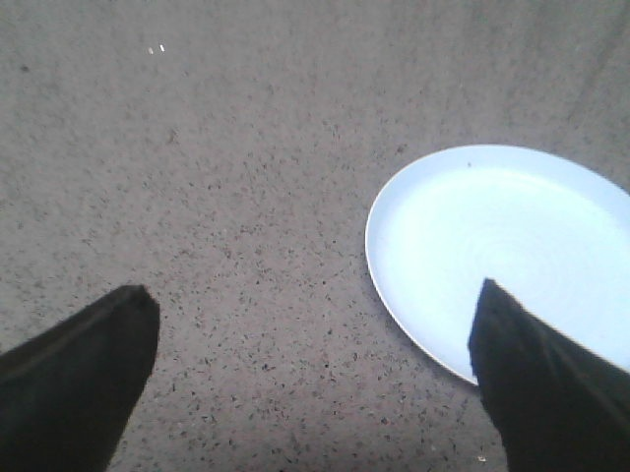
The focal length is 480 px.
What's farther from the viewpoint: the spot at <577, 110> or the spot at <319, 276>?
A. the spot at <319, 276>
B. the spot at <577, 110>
B

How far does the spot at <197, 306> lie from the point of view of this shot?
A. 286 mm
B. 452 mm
A

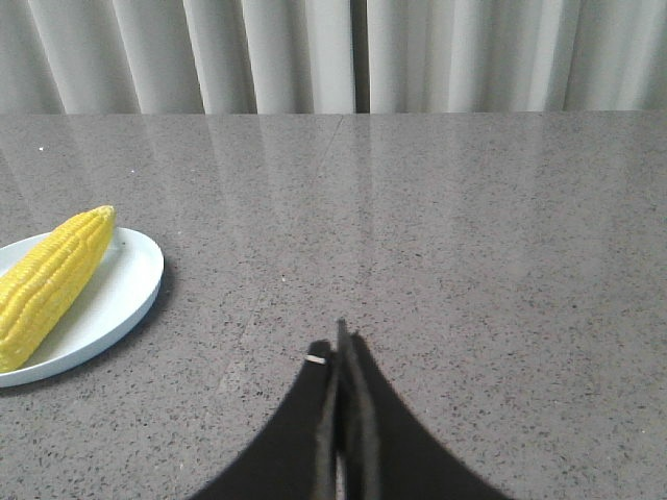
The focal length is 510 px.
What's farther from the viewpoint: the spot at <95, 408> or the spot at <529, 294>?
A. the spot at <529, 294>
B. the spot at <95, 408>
A

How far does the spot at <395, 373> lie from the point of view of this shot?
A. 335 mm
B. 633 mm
A

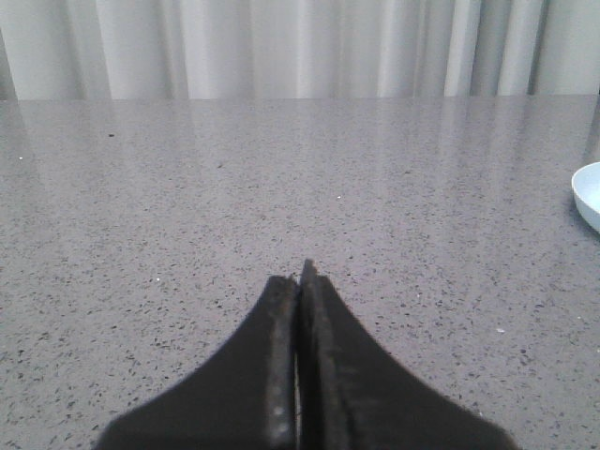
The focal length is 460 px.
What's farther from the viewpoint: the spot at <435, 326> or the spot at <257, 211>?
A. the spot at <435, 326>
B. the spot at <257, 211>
B

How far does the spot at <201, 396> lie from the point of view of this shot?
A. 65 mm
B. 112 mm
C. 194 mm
A

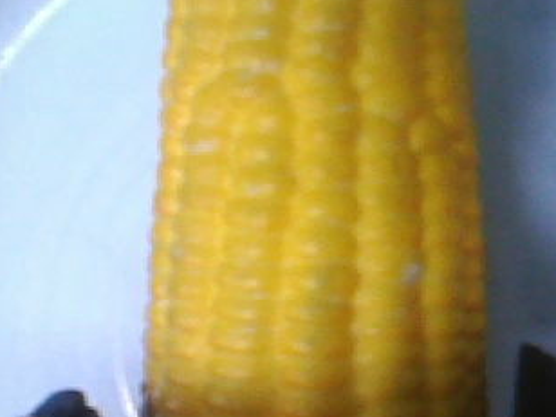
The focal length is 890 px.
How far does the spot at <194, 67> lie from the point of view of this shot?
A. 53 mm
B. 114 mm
B

